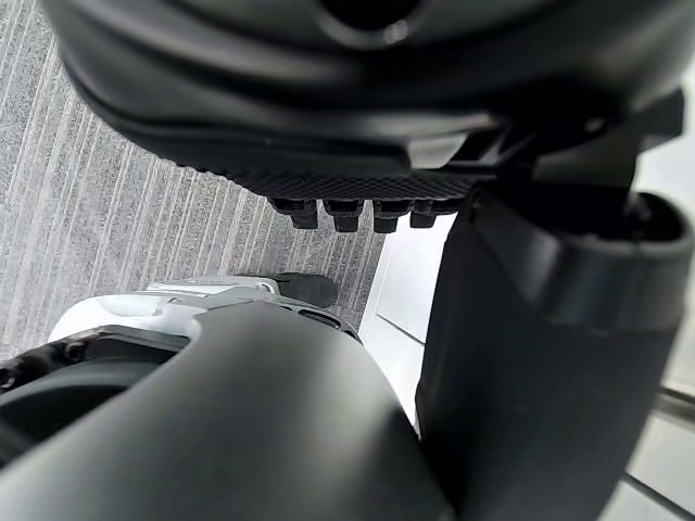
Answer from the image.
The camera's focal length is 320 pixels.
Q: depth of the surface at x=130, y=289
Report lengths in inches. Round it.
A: 22
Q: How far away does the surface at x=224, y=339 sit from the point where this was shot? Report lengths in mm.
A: 73
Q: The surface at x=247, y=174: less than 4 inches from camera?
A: Yes.
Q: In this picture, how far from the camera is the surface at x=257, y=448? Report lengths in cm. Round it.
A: 5
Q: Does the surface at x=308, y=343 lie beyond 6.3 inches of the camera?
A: No.
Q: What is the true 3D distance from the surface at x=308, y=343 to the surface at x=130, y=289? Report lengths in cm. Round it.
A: 62
